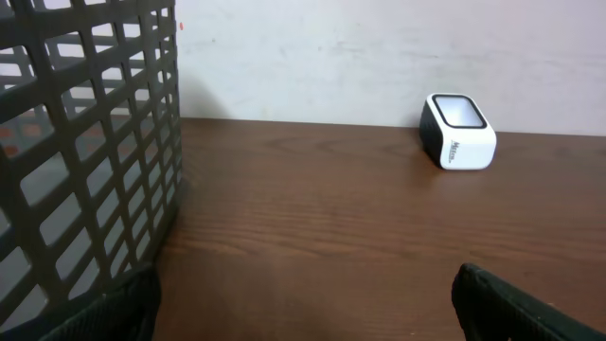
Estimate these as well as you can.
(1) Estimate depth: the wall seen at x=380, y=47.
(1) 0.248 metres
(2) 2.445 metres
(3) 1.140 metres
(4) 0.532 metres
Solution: (4) 0.532 metres
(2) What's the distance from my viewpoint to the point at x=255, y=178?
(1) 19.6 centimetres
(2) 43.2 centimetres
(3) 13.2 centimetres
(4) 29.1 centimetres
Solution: (2) 43.2 centimetres
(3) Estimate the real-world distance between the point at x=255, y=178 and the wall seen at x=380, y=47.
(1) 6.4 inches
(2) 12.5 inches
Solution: (2) 12.5 inches
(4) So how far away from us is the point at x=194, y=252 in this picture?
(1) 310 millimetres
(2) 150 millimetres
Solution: (1) 310 millimetres
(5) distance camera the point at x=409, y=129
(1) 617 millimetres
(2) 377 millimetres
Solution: (1) 617 millimetres
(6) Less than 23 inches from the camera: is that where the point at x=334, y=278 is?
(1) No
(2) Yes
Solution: (2) Yes
